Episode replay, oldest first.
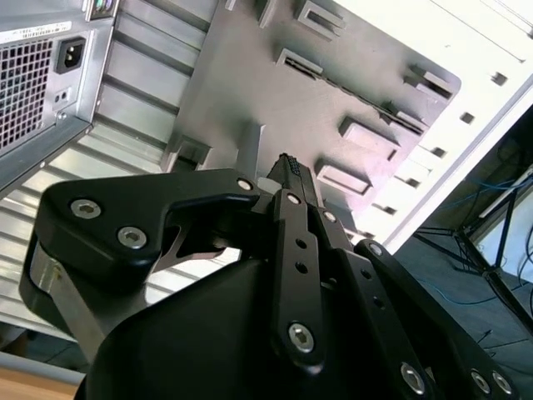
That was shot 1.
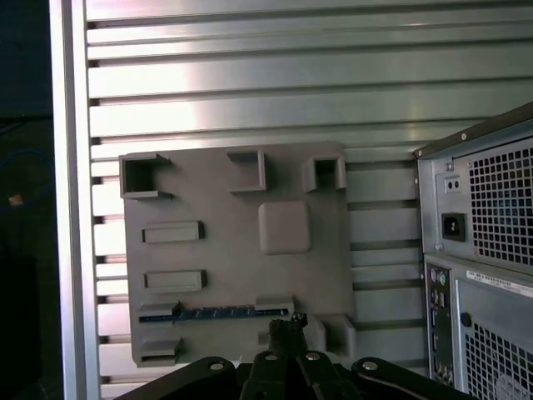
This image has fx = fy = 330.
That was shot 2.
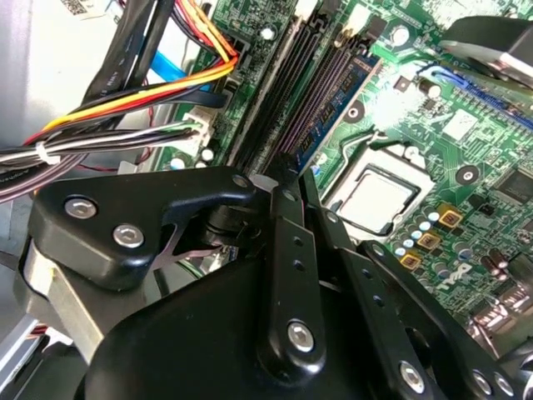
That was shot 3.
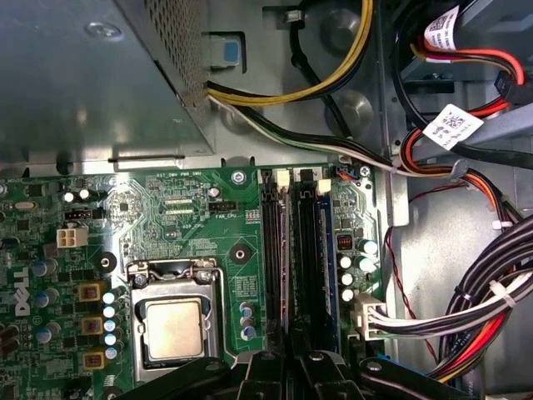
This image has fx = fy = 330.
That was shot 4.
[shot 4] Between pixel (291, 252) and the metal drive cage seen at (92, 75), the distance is 12.8 cm.
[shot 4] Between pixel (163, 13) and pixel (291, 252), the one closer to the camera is pixel (163, 13).
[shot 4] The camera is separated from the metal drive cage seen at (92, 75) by 7.7 cm.
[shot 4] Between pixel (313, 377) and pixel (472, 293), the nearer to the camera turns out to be pixel (313, 377).
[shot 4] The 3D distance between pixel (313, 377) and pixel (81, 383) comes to 15.3 cm.
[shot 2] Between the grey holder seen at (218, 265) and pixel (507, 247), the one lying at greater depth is the grey holder seen at (218, 265).
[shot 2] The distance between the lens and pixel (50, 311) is 110.7 cm.
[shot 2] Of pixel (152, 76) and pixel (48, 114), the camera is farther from pixel (48, 114).
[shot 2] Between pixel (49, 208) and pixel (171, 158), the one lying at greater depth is pixel (49, 208).
